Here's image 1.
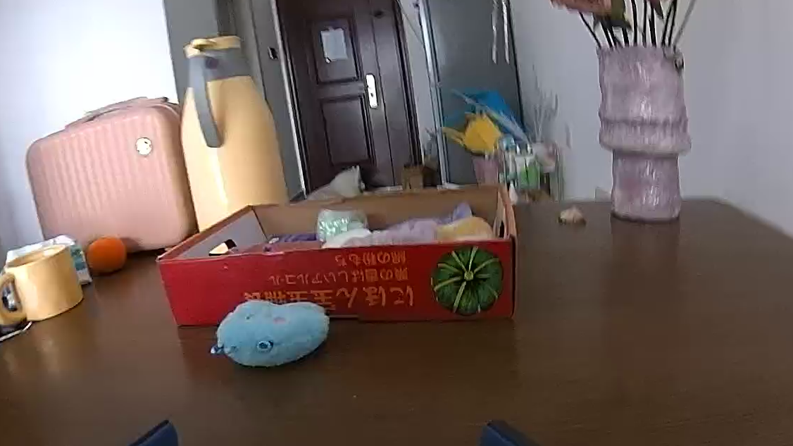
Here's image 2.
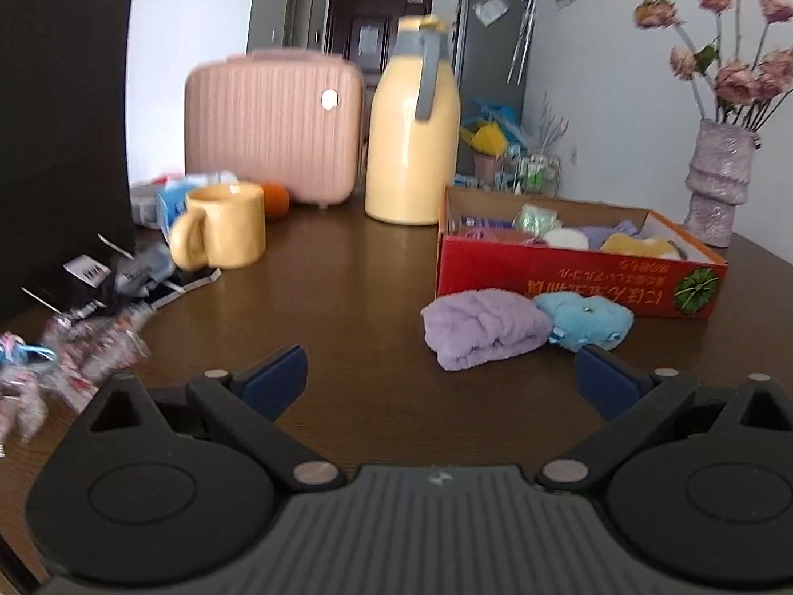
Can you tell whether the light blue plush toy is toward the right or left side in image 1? Left
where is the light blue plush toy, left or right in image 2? Right
